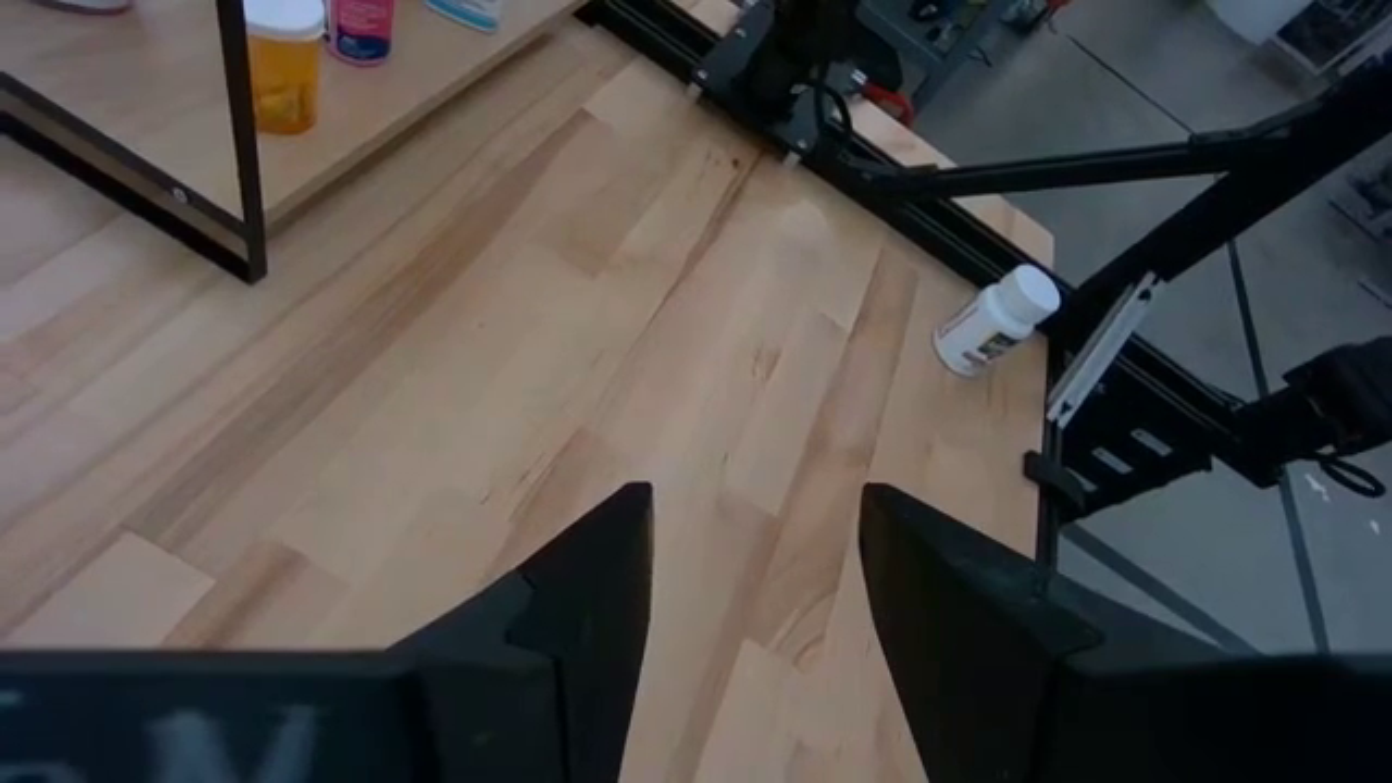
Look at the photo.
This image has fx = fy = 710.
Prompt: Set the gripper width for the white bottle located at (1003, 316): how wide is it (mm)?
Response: approximately 46 millimeters

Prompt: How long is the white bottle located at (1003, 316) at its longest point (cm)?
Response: approximately 10.2 centimeters

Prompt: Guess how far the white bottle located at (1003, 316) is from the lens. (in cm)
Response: approximately 54.6 centimeters

